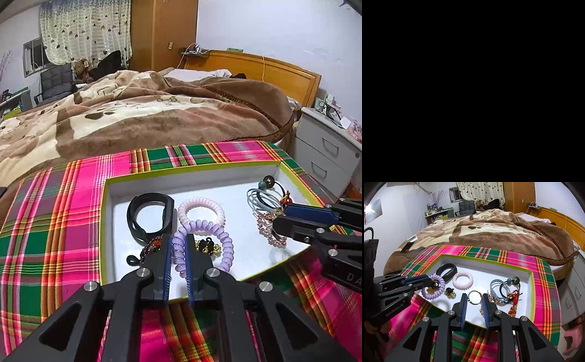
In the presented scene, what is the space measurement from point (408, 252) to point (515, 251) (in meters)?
0.78

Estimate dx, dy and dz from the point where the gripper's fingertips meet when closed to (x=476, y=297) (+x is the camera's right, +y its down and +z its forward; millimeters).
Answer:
(4, 14, 53)

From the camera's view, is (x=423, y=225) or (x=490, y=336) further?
(x=423, y=225)

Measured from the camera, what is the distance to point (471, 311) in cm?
16.3

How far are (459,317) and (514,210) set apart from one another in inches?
79.08

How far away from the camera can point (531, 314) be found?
0.12 m

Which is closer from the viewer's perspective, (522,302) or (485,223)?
(522,302)

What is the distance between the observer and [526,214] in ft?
3.49

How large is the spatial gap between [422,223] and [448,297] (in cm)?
243.0

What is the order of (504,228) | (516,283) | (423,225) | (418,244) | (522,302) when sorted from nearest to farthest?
(522,302) < (516,283) < (418,244) < (504,228) < (423,225)

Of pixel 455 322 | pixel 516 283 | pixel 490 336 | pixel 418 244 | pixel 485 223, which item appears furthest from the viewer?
pixel 485 223

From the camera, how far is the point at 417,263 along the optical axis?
0.31 metres

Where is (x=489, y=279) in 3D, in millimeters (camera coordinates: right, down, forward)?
(39, 12, 213)

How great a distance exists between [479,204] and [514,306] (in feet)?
8.12

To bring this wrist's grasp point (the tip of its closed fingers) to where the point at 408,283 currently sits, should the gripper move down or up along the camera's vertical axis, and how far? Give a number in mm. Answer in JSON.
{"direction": "up", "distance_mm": 22}

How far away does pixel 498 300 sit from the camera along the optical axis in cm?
16.9

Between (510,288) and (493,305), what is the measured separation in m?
0.12

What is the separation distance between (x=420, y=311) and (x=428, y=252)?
0.30 m

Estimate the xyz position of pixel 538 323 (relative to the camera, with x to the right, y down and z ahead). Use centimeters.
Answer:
(13.6, 10.4, 11.8)

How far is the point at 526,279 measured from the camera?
194 mm

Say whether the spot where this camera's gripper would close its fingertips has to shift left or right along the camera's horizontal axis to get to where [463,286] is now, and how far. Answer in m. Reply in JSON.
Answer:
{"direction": "left", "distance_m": 0.026}

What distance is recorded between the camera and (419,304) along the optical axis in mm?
179

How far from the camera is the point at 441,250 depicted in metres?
0.35

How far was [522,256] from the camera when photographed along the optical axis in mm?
269

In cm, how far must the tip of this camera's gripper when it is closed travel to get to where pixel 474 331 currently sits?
6.9

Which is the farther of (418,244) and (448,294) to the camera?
(418,244)

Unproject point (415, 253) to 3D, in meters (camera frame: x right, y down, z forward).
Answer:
(-0.403, -0.150, 0.477)
